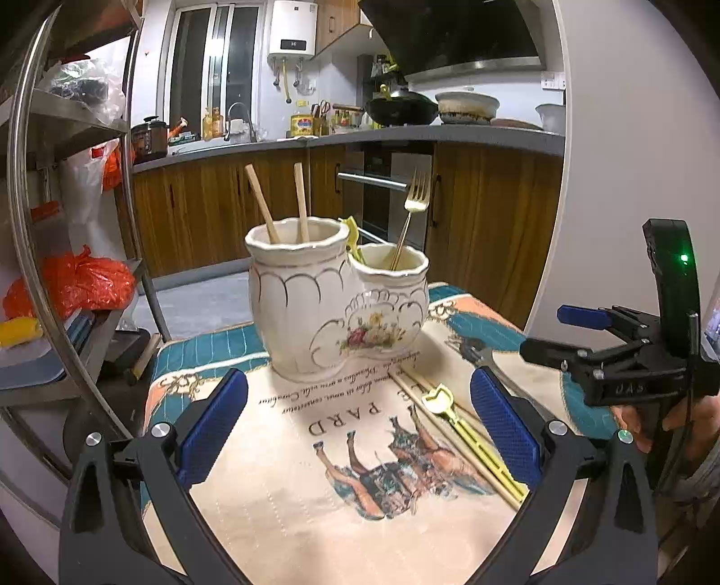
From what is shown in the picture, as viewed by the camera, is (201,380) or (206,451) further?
(201,380)

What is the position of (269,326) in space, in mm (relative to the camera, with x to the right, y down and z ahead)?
(-68, 24, 207)

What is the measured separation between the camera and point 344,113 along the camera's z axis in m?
1.63

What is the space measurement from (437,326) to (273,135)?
201.1 centimetres

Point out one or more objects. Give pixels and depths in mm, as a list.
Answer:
- twin holder (333, 306): 209 mm

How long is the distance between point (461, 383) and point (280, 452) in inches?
6.90

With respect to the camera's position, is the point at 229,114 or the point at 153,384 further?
the point at 229,114

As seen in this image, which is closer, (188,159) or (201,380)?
(201,380)

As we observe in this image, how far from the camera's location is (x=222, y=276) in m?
1.58

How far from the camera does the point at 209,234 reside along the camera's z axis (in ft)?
4.65

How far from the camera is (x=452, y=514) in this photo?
13.1cm

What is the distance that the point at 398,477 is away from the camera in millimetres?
162

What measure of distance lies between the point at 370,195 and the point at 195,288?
1151 millimetres

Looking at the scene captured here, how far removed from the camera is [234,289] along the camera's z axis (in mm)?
1450

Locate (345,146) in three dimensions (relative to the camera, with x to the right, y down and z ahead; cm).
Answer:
(-4.9, -66.2, 109.9)

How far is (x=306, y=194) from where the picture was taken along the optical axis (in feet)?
5.24

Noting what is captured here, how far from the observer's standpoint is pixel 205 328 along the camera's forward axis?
1130 millimetres

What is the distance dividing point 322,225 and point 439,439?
0.680ft
